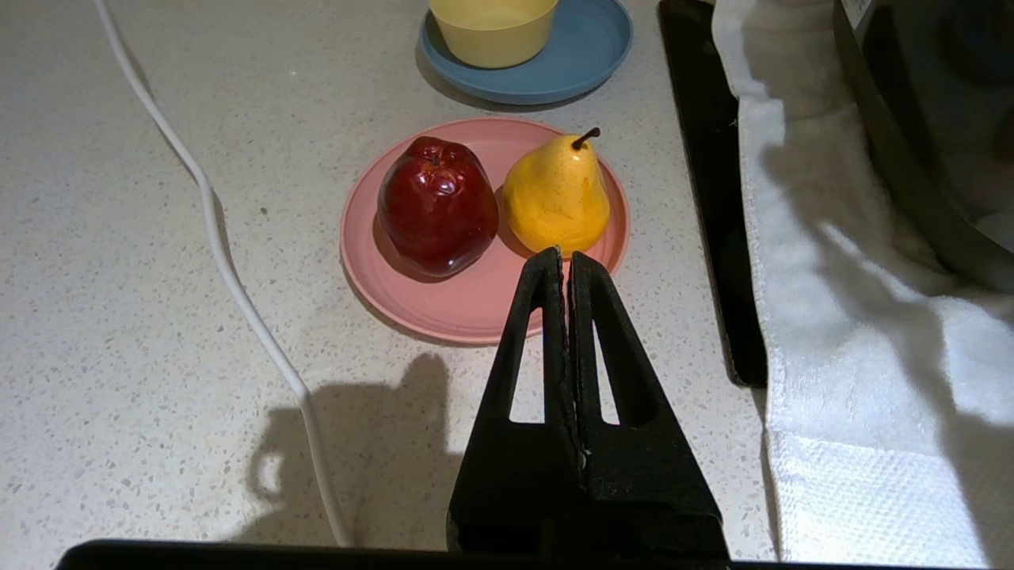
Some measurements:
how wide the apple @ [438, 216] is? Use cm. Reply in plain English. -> The physical width of the apple @ [438, 216] comes out to 7.1 cm.
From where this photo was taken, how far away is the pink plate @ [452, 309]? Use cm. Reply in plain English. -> The pink plate @ [452, 309] lies at roughly 35.1 cm from the camera.
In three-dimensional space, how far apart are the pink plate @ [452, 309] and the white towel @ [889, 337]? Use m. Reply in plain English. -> A string stretched from the pink plate @ [452, 309] to the white towel @ [889, 337] would measure 0.283 m.
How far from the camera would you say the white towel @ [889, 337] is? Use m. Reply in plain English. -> In camera coordinates, the white towel @ [889, 337] has a depth of 0.329 m.
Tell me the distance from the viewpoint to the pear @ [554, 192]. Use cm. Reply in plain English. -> From the viewpoint of this photo, the pear @ [554, 192] is 31.6 cm away.
